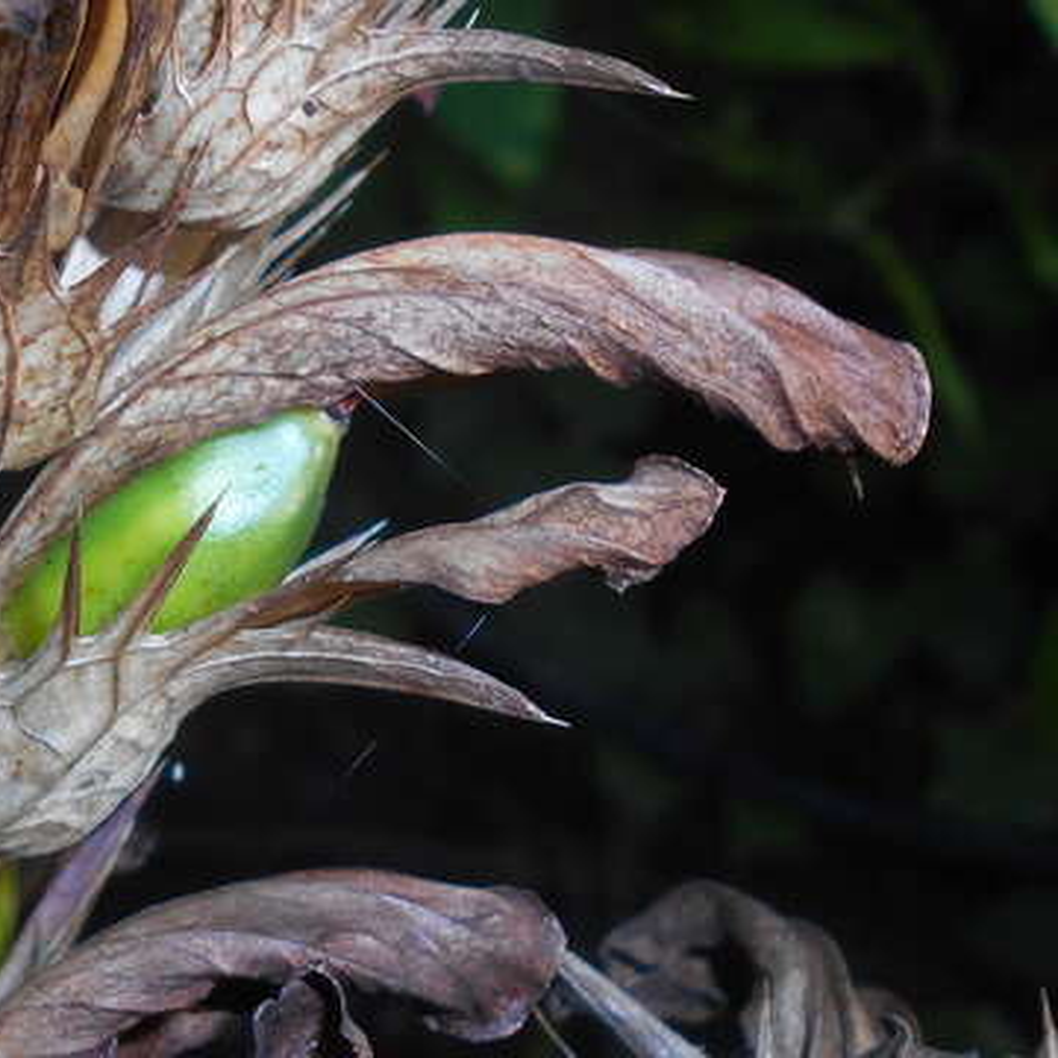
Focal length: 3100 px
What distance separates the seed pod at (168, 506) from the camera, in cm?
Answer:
Its depth is about 16.3 centimetres.
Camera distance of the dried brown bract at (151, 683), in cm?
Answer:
The depth is 15.8 centimetres.
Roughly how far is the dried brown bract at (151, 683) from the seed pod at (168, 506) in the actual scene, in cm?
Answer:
Approximately 1.0 centimetres.
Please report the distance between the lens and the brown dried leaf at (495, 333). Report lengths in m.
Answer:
0.159 metres, roughly.
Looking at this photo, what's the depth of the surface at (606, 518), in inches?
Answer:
Its depth is about 6.2 inches.
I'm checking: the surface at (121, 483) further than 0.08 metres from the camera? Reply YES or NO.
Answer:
YES
